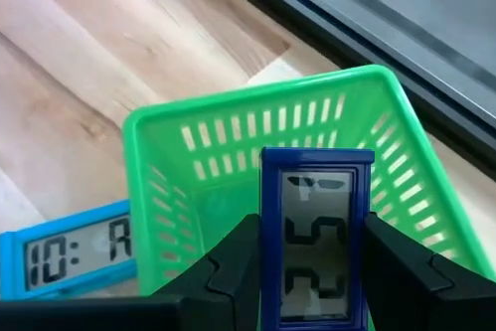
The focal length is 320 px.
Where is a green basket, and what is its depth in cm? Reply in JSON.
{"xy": [195, 138], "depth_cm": 13.7}
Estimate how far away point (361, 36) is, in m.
0.20
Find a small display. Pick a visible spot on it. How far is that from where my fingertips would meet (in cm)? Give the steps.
Where the fingertips would meet: at (316, 231), depth ≈ 10.9 cm
Small display: at (67, 254), depth ≈ 14.4 cm
Forward = object depth - fingertip depth = 14.4 - 10.9 = 3.5 cm
Right of the fingertips ≈ -10.8 cm
Down from the fingertips ≈ 1.7 cm
Straight-line distance = sqrt(forward^2 + right^2 + down^2) = sqrt(3.5^2 + (-10.8)^2 + 1.7^2) = 11.5 cm
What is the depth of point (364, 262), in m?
0.09
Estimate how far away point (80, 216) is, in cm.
14.9
